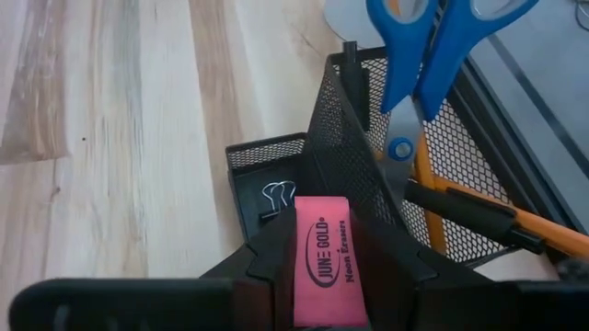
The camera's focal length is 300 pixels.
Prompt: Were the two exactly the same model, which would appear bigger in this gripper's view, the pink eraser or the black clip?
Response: the pink eraser

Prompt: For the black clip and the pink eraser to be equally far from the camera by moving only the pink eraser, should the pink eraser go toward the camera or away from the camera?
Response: away from the camera

